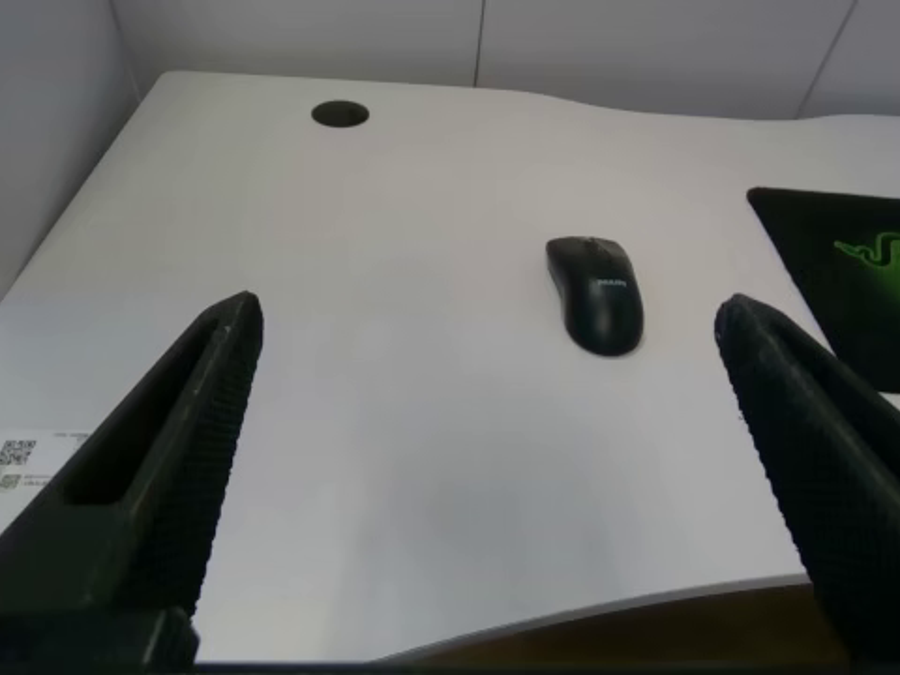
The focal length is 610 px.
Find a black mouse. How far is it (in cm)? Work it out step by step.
Location: (593, 274)
Edges: (563, 304), (635, 283)
Size in pixels = sqrt((635 - 563)^2 + (304 - 283)^2) = 75 px
Actual size: about 5.0 cm
Distance = focal length * actual size / size in pixels = 610 * 5.0 / 75 = 40.7 cm
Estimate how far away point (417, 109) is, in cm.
62.1
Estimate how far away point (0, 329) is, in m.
0.384
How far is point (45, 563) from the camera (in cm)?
6.6
